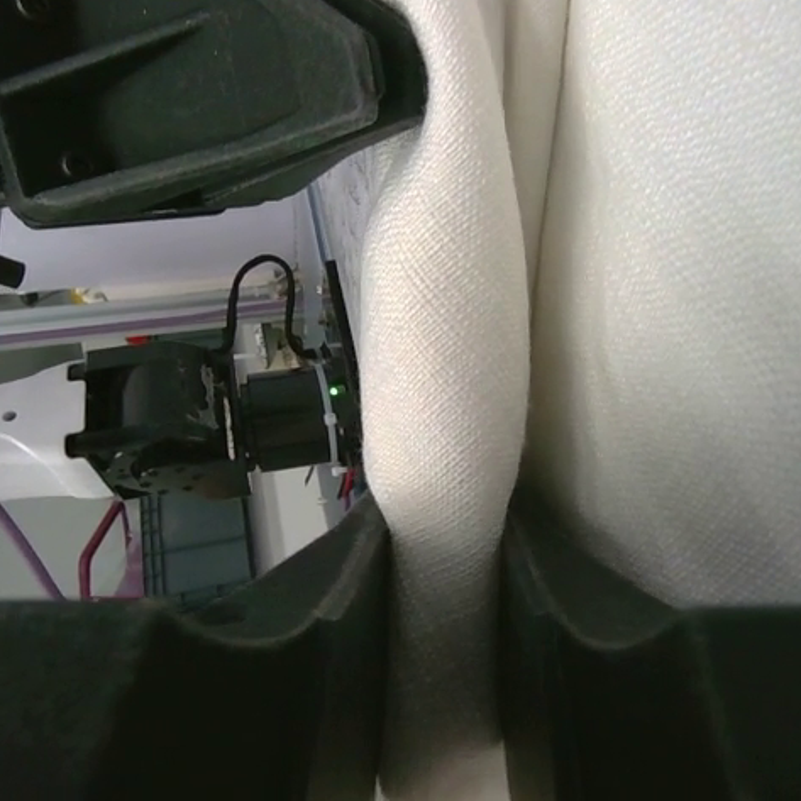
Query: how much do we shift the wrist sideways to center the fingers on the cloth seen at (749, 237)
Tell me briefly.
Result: About 35 millimeters right, I think.
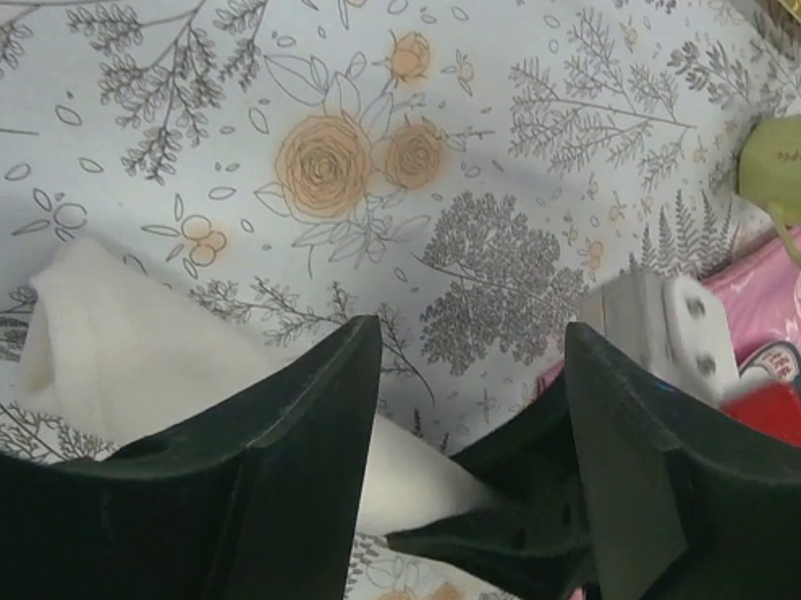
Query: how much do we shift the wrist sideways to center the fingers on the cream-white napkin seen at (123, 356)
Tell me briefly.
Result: About 94 millimeters left, I think.
